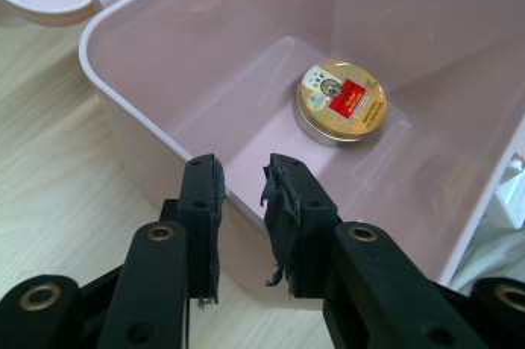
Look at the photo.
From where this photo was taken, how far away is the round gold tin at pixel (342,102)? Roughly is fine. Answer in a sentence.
The round gold tin at pixel (342,102) lies at roughly 10 in from the camera.

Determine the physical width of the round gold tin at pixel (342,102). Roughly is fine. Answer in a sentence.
A gripper closing on the round gold tin at pixel (342,102) needs an opening of about 3 in.

